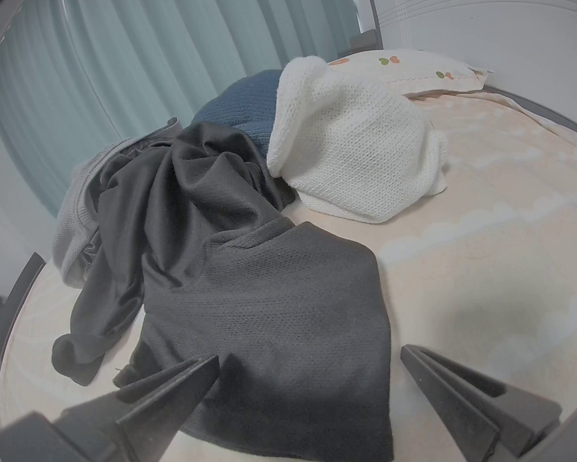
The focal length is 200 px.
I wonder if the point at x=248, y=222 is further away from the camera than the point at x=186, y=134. Nope
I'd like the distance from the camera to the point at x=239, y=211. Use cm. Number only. 11.5
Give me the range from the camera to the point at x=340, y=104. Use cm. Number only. 10.0
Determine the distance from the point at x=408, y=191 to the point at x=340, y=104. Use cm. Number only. 6.7
